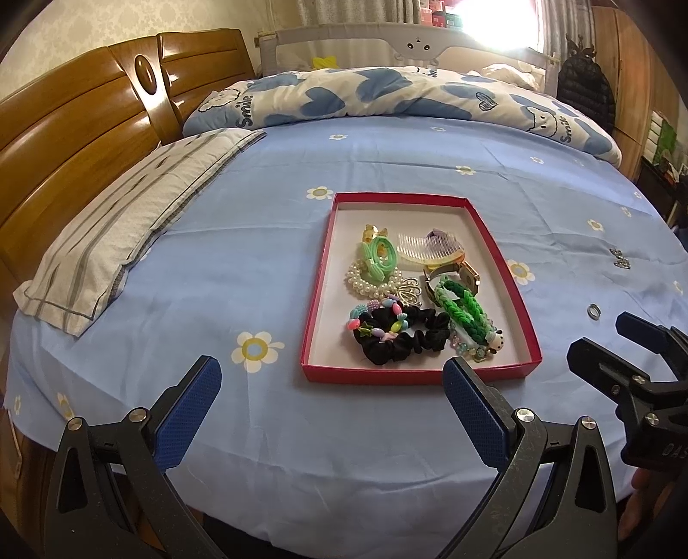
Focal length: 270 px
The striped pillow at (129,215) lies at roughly 37.4 cm from the camera.
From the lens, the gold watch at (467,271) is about 26.5 cm away.
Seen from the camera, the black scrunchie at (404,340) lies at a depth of 21.6 cm.
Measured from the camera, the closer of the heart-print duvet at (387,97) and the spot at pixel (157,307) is the spot at pixel (157,307).
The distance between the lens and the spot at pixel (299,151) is 59.4 cm.
